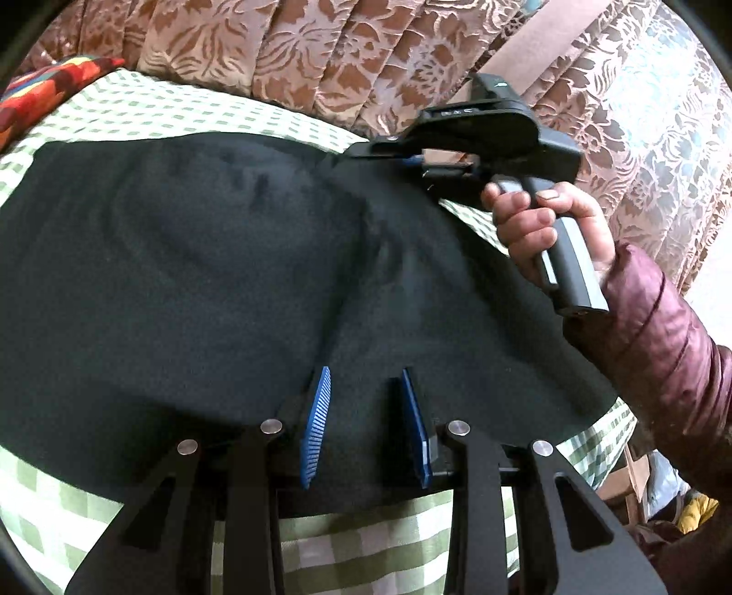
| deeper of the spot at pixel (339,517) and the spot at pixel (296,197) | the spot at pixel (296,197) |
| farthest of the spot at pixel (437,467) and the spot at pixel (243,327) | the spot at pixel (243,327) |
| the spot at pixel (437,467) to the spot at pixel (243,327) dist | 9cm |
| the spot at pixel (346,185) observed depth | 19cm |
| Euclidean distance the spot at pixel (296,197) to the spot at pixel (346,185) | 4cm |
